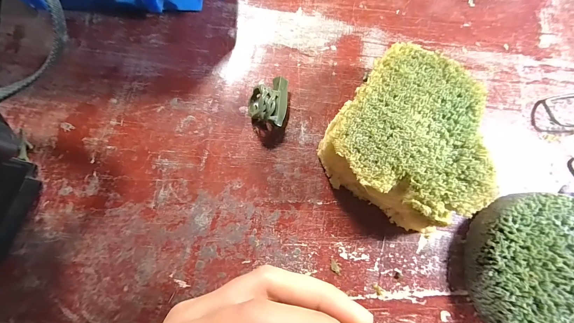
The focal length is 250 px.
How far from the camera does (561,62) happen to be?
0.702 feet

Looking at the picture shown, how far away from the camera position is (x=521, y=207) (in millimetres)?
163

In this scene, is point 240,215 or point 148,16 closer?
point 240,215

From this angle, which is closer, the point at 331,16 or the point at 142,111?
the point at 142,111

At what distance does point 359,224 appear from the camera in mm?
179

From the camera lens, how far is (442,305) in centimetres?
16.7

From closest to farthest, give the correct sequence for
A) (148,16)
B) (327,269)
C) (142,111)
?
(327,269)
(142,111)
(148,16)

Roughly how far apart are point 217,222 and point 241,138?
64mm

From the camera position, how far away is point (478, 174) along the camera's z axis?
0.478 feet

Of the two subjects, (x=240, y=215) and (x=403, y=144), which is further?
(x=240, y=215)

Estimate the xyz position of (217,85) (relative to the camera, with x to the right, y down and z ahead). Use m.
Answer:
(-0.056, -0.061, 0.203)

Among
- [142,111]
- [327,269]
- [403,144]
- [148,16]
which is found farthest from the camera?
[148,16]

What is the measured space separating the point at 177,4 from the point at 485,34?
265mm

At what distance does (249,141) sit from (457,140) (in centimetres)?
13.7

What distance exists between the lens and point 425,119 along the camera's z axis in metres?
0.15

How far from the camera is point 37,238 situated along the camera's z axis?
17.1cm

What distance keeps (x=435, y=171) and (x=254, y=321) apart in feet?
0.41

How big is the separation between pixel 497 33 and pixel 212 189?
27.3 cm

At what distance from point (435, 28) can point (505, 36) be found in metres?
0.06

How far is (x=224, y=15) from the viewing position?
0.22 metres

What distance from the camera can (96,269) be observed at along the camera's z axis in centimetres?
16.7

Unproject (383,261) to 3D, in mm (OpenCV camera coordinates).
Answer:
(66, 69, 173)

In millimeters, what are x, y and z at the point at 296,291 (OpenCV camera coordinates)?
(4, 58, 112)
